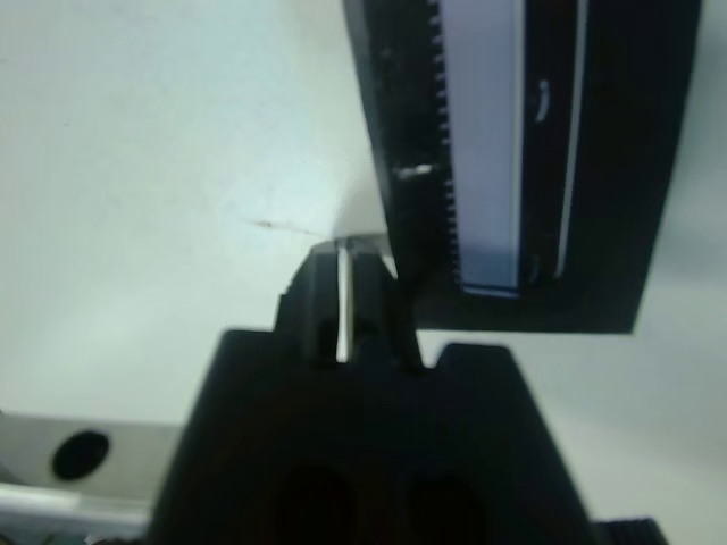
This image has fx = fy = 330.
(1) What is the distance between the camera and the surface at [567, 411] (millimetres)? A rough figure will do.
Solution: 151 millimetres
(2) What is the distance between the camera and the surface at [721, 365] (millimetres)? A rough figure will do.
Solution: 117 millimetres
(3) What is the distance between the camera and the surface at [90, 89] (millimetres)? A rough figure will do.
Solution: 107 millimetres
(4) What is the distance between the camera and the surface at [172, 271] (millimetres)? A rough figure will do.
Solution: 151 millimetres
(5) What is the distance between the camera and the surface at [644, 436] (millimetres)? A rough figure will do.
Solution: 150 millimetres
(6) What is the distance between the camera and the surface at [323, 31] (millimetres)? A rough figure will do.
Solution: 83 millimetres
(7) How much is the distance from the surface at [184, 132] to the surface at [172, 271] (millimetres)? A rough figure will do.
Solution: 68 millimetres
